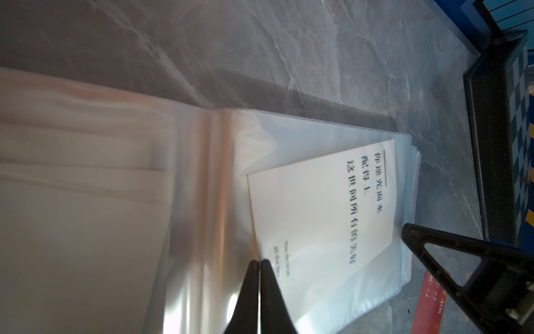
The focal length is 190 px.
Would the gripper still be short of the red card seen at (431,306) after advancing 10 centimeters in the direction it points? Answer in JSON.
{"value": false}

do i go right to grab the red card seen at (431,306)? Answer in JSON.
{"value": true}

